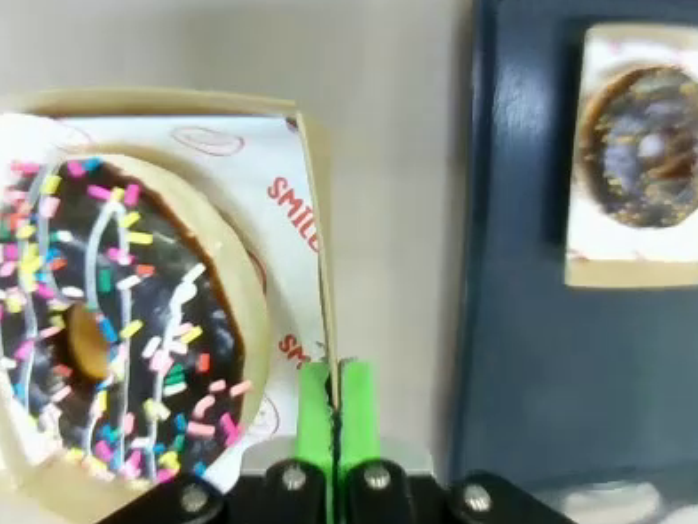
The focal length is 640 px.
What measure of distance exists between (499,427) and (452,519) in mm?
347

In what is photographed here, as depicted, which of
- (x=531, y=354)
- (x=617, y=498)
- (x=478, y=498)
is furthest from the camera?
(x=617, y=498)

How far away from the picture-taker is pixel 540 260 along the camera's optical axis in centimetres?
38.3

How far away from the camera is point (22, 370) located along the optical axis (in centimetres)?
16.3

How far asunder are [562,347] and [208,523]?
1.151 ft

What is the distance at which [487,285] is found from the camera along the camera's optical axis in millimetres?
387

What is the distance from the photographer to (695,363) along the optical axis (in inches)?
16.43

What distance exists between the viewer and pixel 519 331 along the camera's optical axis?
40.0 centimetres

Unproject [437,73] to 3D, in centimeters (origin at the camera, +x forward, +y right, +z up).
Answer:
(34.4, 5.0, 10.4)

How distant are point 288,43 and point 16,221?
21.8 centimetres

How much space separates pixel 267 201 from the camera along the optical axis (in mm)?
149

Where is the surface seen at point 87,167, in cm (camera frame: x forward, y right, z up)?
(14.8, -6.4, 2.3)

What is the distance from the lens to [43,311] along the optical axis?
15.8cm

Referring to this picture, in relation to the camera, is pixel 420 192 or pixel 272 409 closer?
pixel 272 409

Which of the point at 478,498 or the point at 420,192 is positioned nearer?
the point at 478,498

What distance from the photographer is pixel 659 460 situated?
0.450 metres

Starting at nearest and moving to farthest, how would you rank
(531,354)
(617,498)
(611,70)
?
(611,70) → (531,354) → (617,498)

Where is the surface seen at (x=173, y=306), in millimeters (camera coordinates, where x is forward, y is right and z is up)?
(151, -42, -11)

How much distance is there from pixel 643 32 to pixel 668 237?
121 mm

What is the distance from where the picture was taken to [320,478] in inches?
4.26

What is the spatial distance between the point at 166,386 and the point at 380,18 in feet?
0.811

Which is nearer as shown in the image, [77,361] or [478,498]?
[478,498]
